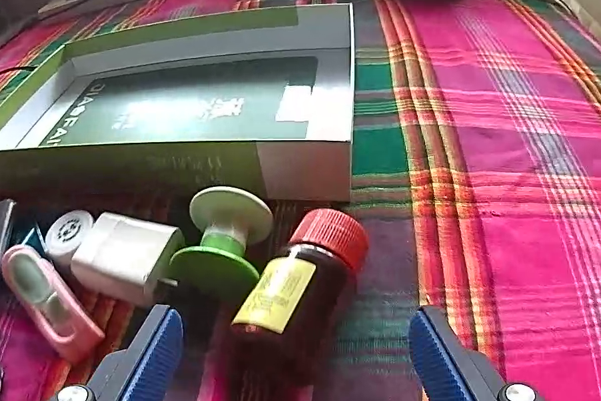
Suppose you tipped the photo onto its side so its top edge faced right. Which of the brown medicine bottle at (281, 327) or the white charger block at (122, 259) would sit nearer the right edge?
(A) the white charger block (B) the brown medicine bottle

(A) the white charger block

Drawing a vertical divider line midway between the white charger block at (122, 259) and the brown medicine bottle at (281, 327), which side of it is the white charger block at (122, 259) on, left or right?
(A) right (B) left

(B) left

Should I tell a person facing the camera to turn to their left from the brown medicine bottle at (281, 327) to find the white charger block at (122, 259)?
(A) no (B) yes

(A) no

